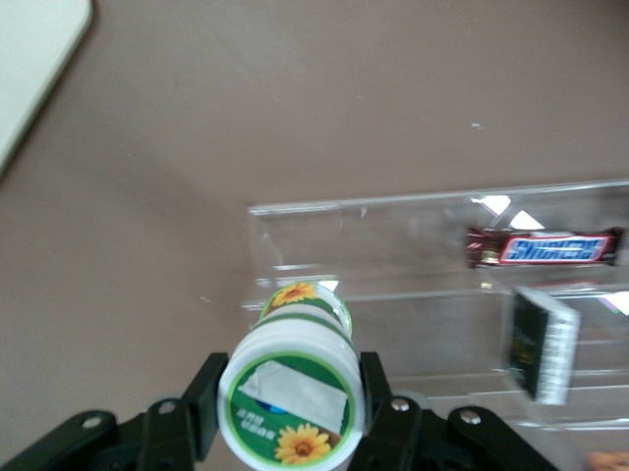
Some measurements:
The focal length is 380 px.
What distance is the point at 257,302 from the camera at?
426 mm

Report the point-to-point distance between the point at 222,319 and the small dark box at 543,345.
316 mm

